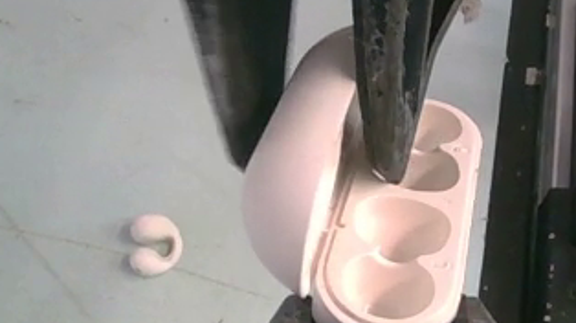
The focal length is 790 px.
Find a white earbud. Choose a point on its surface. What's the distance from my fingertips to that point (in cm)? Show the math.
Where the fingertips would meet: at (392, 310), depth ≈ 14.9 cm
White earbud: at (155, 232), depth ≈ 35.1 cm
Forward = object depth − fingertip depth = 35.1 − 14.9 = 20.2 cm
Right of the fingertips ≈ -10.9 cm
Down from the fingertips ≈ -1.1 cm
Total distance = √(forward² + right² + down²) = √(20.2² + (-10.9)² + (-1.1)²) = 23.0 cm
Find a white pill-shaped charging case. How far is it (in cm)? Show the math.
Position in the image: (358, 241)
Opposite edges: (254, 156), (465, 262)
Size in pixels = √((465 − 254)² + (262 − 156)²) = 236 px
Actual size ≈ 3.8 cm
Distance = focal length × actual size / size in pixels = 790 × 3.8 / 236 = 12.7 cm
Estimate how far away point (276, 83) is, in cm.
15.0
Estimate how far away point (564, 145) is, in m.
0.443
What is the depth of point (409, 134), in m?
0.139
